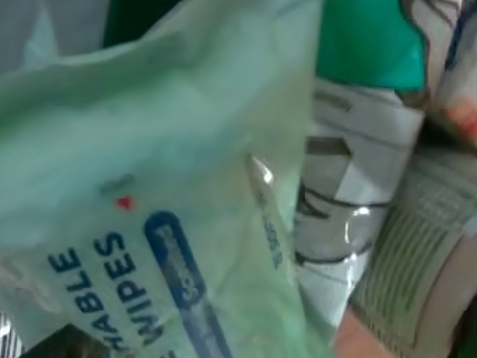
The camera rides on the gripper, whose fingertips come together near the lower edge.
Question: The pale green wipes pack located at x=91, y=182 right of the gripper? Return a boolean.
Answer: False

Question: Looking at this photo, what's the depth of the pale green wipes pack located at x=91, y=182? Use inches. A rough figure will do.
Answer: Around 2 in

